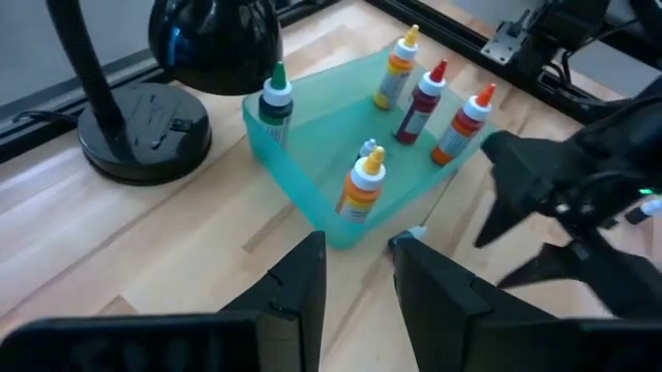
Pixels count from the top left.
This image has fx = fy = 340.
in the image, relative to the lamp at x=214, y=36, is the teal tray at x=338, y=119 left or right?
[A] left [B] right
[B] right
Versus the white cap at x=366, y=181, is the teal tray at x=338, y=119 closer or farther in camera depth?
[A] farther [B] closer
[A] farther
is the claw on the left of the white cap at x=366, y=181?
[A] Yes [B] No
[A] Yes
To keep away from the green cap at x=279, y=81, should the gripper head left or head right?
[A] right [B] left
[A] right
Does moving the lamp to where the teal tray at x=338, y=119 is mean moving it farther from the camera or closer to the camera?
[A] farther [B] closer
[A] farther
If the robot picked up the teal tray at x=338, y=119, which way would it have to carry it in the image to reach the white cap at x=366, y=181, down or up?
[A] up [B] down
[B] down
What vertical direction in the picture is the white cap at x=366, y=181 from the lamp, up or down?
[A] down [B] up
[A] down
